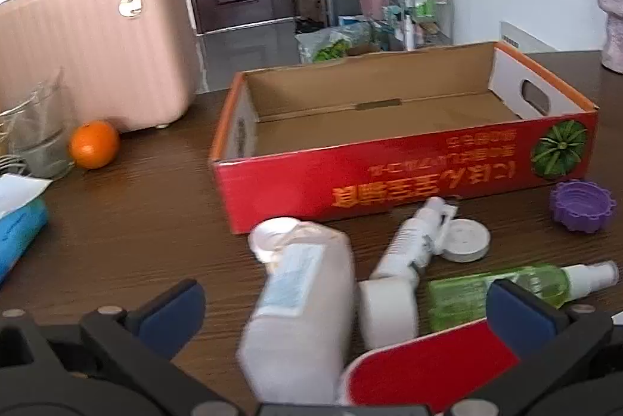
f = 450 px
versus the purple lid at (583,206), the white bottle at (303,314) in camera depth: closer
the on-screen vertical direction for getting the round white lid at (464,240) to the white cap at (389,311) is down
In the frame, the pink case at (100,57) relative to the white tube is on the left.
